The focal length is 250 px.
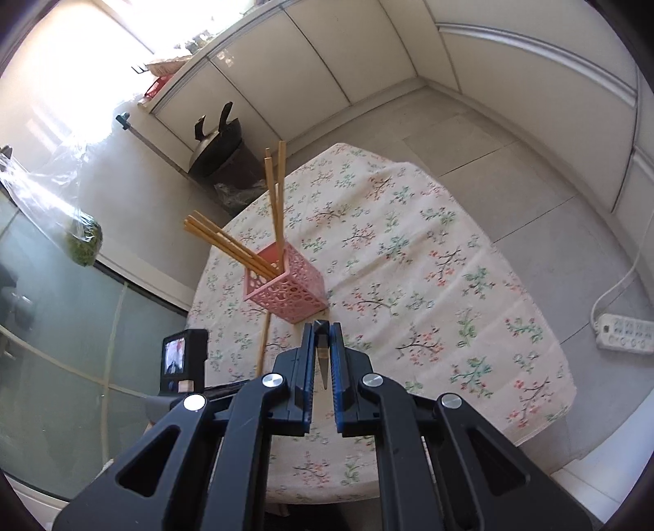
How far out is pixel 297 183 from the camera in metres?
0.557

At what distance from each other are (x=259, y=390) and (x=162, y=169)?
3.688 feet

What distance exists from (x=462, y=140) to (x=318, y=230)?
2.255 feet

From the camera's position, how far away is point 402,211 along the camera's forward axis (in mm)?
373

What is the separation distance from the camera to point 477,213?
57.1 centimetres

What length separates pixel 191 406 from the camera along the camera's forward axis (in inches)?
2.37

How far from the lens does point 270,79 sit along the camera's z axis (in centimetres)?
89.0

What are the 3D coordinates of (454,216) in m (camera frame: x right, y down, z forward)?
(0.186, -0.076, 0.315)

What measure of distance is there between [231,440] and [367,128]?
124.2 centimetres

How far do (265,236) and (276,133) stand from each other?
0.878 meters

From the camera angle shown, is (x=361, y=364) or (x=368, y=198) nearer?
(x=361, y=364)

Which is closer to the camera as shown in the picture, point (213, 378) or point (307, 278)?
point (307, 278)

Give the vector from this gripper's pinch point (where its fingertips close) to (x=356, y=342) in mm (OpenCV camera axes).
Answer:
(42, 56, 182)

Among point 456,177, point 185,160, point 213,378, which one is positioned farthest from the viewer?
point 185,160

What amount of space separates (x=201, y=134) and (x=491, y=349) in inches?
46.73

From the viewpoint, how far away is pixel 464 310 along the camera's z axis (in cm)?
25.5

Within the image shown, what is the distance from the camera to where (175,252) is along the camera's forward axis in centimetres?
78.0

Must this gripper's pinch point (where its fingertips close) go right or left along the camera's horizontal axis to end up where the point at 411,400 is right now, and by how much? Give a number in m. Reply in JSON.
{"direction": "right", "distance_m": 0.026}

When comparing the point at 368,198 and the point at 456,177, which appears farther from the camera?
the point at 456,177

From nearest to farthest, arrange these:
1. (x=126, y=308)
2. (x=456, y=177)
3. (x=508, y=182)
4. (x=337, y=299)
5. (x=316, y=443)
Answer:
(x=316, y=443), (x=337, y=299), (x=126, y=308), (x=508, y=182), (x=456, y=177)

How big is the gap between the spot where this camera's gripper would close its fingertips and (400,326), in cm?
19.1

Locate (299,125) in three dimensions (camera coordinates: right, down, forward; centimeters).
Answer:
(-11.8, -73.1, 112.3)

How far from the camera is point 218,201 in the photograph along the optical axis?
3.294 feet

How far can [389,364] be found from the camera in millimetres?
276

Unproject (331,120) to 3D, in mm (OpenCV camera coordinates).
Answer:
(44, -768, 1129)

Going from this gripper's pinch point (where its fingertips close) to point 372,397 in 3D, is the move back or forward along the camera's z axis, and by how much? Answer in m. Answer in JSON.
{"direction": "back", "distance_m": 0.057}

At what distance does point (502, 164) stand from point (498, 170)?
0.032 metres
